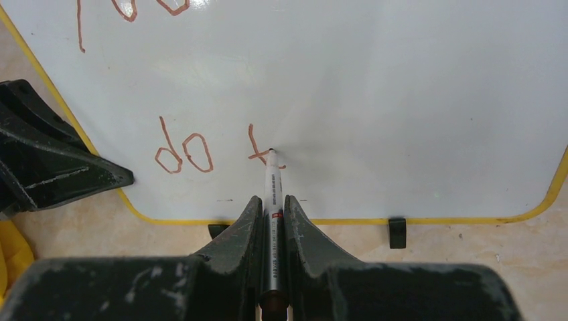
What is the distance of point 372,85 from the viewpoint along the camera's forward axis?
17.6 centimetres

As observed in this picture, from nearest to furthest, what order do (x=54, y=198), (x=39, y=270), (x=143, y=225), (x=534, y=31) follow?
(x=39, y=270)
(x=534, y=31)
(x=54, y=198)
(x=143, y=225)

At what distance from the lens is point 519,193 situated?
20.2 centimetres

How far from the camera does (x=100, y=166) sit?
0.804ft

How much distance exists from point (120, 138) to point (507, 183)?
0.961 feet

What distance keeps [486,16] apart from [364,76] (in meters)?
0.07

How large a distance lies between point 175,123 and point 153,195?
0.293ft

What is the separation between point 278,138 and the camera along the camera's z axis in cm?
21.0

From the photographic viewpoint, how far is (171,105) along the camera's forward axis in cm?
20.8

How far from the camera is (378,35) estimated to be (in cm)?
15.9

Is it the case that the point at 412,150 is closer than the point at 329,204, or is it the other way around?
the point at 412,150

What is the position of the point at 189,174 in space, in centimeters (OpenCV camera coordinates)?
(-8.1, 1.1, 24.6)

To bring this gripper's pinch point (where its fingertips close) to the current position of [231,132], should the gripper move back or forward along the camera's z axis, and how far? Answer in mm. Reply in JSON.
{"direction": "forward", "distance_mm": 65}

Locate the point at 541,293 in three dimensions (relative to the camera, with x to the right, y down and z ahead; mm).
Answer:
(200, 102, 223)

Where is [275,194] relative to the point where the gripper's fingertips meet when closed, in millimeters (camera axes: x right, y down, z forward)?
(0, -5, -9)

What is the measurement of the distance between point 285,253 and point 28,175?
0.26m

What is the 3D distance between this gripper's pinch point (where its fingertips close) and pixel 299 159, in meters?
0.07

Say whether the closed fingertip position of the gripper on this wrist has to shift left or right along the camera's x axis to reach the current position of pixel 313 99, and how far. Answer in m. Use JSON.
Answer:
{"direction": "right", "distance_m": 0.023}

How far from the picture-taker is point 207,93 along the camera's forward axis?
7.79 inches

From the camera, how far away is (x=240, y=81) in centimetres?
18.9

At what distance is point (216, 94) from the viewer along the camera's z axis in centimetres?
19.7

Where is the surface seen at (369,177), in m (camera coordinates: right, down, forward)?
(0.064, 0.011, 0.217)

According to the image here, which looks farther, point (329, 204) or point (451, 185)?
point (329, 204)

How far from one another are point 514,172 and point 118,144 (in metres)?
0.30

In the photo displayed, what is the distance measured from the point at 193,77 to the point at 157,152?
0.260 feet

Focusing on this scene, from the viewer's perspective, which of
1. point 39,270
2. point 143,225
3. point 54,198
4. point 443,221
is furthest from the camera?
point 143,225
